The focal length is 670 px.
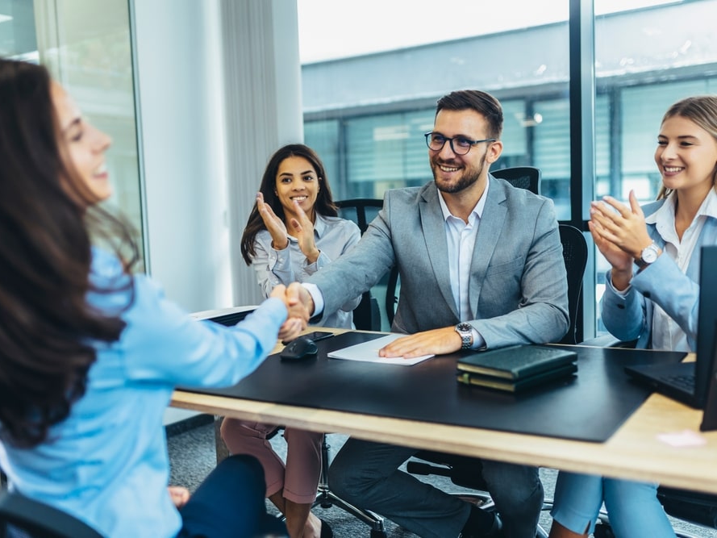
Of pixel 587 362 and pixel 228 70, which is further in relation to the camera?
pixel 228 70

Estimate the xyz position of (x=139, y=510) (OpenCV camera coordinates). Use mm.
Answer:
(-333, 367, 1027)

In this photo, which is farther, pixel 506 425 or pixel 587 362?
pixel 587 362

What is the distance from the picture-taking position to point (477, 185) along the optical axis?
2.17 m

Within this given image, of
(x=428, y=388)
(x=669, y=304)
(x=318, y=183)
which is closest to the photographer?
(x=428, y=388)

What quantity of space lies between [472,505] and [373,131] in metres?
3.20

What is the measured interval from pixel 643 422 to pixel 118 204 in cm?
281

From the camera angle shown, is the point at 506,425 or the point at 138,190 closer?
the point at 506,425

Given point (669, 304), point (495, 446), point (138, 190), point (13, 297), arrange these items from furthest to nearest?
point (138, 190)
point (669, 304)
point (495, 446)
point (13, 297)

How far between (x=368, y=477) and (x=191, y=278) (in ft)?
7.18

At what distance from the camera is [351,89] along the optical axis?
4.71 meters

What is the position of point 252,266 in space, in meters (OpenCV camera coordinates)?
(-0.58, -0.01, 3.73)

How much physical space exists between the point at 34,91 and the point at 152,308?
13.3 inches

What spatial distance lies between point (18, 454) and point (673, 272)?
1441 millimetres

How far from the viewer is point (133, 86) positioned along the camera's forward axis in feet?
11.3

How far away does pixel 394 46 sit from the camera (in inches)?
178

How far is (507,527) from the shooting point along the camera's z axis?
1.75 metres

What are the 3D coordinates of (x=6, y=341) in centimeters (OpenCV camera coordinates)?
(-46, 9, 88)

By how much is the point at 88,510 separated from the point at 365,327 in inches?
71.5

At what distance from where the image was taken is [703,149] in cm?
194

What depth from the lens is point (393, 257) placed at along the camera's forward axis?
7.39 feet

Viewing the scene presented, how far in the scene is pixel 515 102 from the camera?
405 centimetres

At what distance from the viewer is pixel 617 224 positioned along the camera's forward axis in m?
1.72
